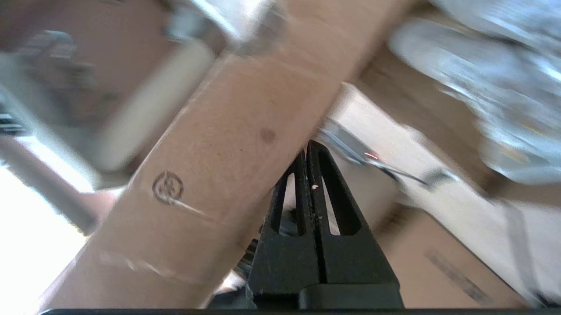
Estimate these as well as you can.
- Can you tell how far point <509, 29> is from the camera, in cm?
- 24.0 cm
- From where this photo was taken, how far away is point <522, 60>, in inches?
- 9.6 in
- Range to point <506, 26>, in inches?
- 9.4 in
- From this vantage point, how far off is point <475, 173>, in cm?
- 41.4 cm
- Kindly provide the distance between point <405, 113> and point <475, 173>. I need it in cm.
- 14.4 cm
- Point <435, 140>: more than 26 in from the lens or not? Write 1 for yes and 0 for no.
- 0
